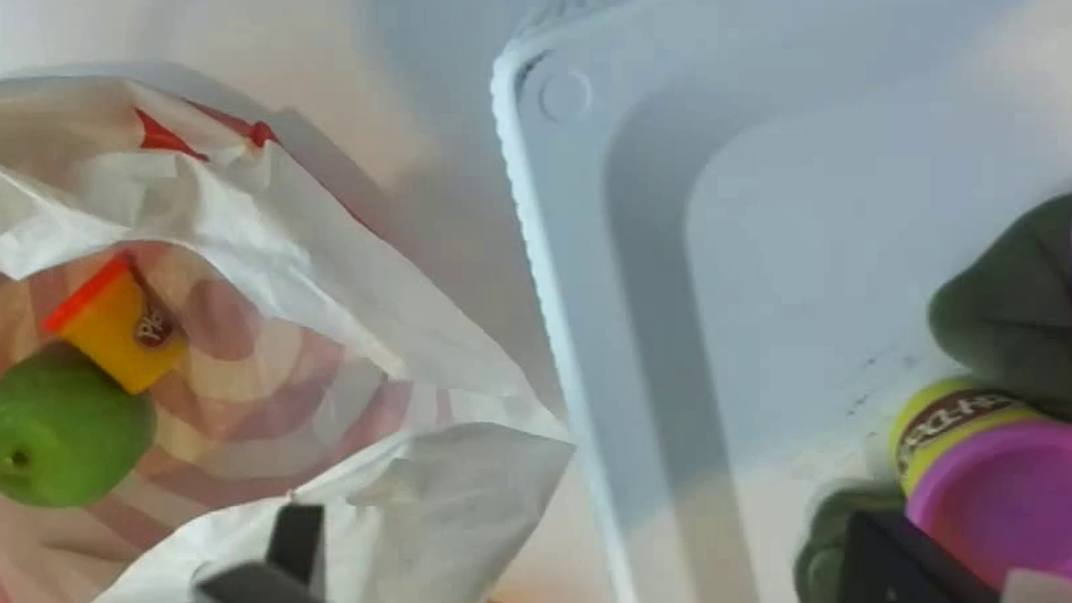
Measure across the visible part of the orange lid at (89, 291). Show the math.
Physical size ≈ 5.3 cm
Opposite edges: (45, 328), (129, 259)
Apparent size = √((129 − 45)² + (328 − 259)²) = 109 px
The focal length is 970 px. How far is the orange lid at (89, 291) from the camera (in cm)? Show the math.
Depth = focal length × physical size / apparent size = 970 × 5.3 / 109 = 47.2 cm
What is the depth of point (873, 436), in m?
0.290
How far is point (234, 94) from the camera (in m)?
0.443
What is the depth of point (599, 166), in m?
0.264
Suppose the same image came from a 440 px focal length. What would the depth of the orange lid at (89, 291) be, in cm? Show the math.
Depth = focal length × physical size / apparent size = 440 × 5.3 / 109 = 21.4 cm
